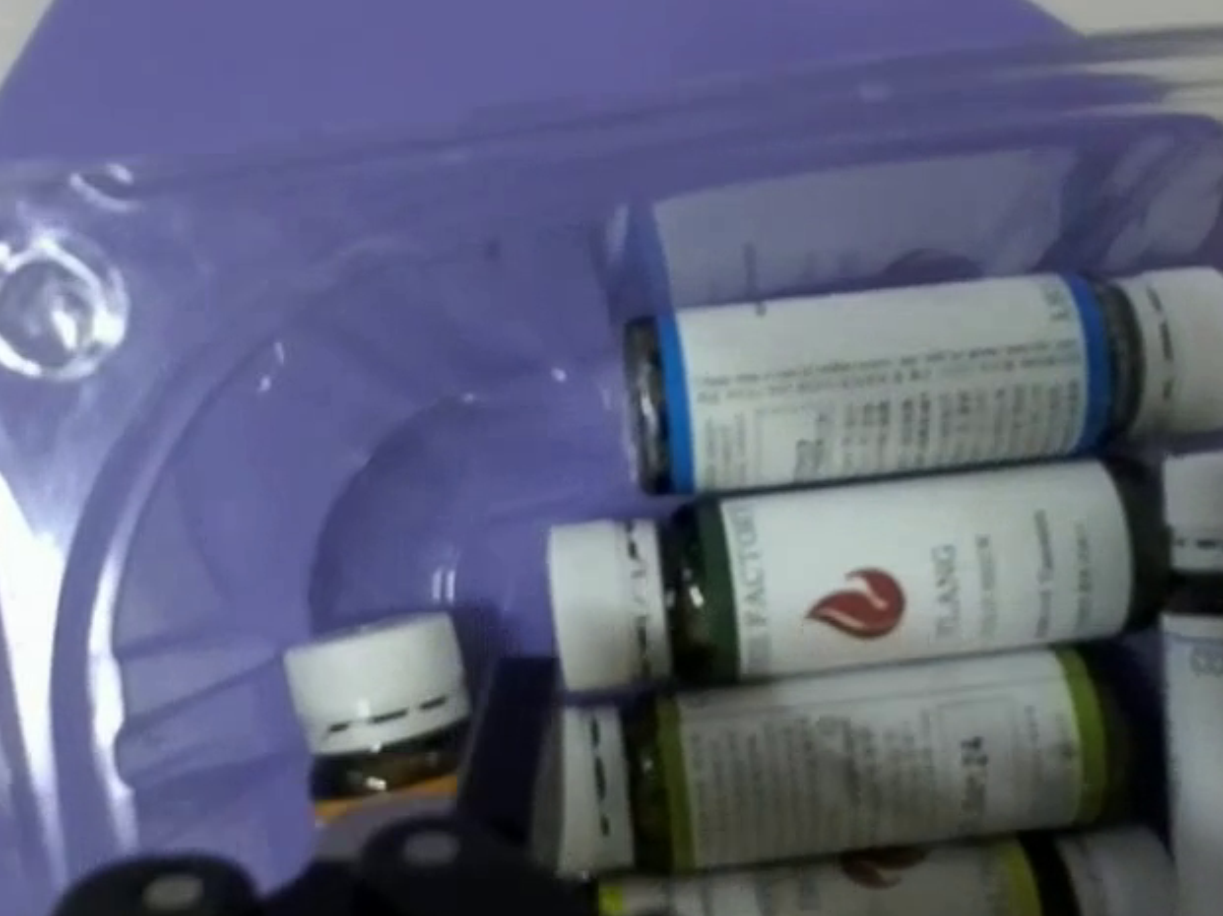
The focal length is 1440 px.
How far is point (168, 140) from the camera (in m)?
0.198
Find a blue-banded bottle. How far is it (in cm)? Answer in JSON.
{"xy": [895, 387], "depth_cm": 18.2}
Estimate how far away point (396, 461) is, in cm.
20.1
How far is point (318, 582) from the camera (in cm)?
20.1
